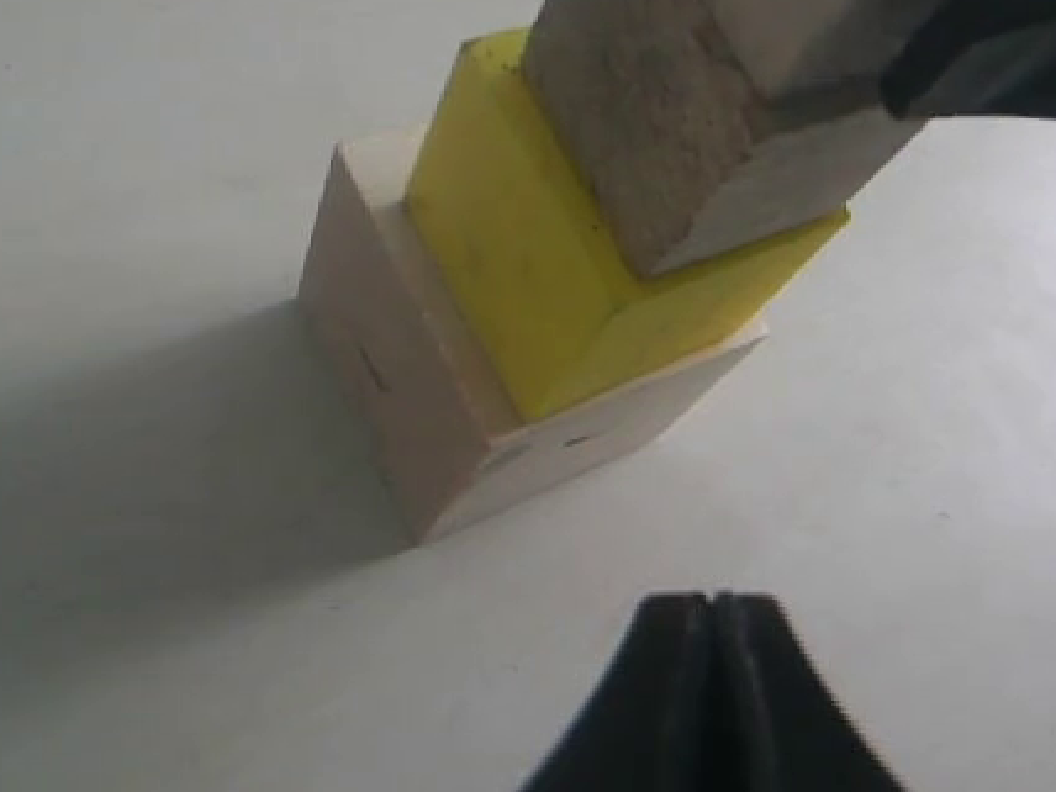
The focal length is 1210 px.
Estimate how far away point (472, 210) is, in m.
0.25
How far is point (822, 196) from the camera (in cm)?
22.5
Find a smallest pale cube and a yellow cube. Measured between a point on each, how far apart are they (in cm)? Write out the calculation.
Smallest pale cube: pixel (457, 452), depth ≈ 27.8 cm
Yellow cube: pixel (568, 324), depth ≈ 23.3 cm
Offset in the image plane ≈ 4.1 cm
Depth offset = 27.8 - 23.3 = 4.5 cm
Straight-line distance = sqrt(offset in the image plane^2 + depth offset^2) = sqrt(4.1^2 + 4.5^2) = 6.1 cm
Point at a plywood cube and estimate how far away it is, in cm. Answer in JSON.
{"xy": [699, 169], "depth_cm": 19.3}
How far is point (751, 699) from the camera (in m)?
0.09
